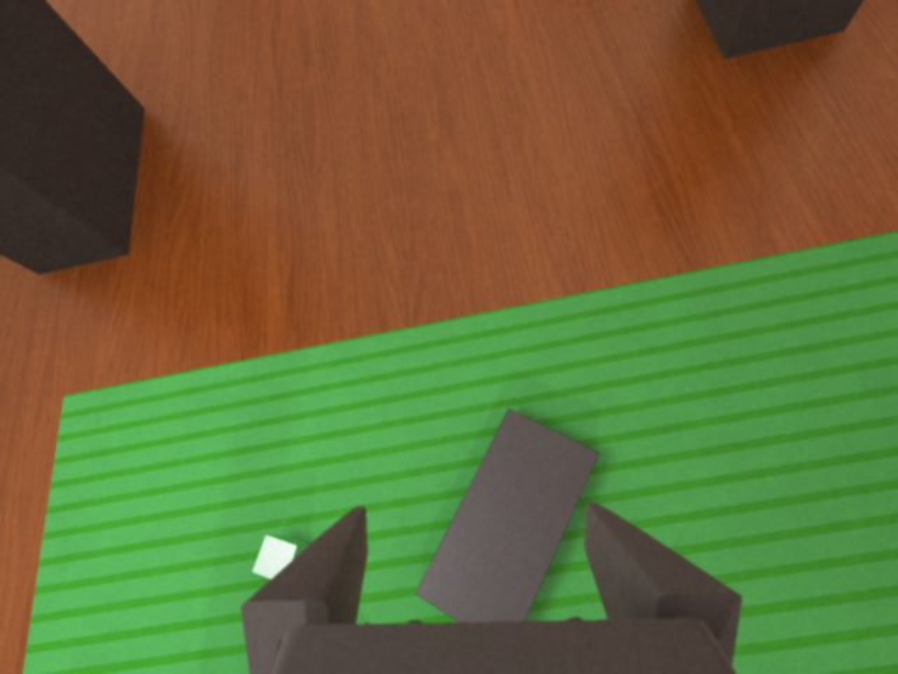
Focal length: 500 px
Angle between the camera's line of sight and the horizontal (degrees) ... 68
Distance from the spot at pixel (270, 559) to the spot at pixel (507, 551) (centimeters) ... 20.8
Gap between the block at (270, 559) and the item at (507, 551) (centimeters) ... 11.1
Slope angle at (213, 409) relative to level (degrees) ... 0
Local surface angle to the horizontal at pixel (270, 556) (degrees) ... 0
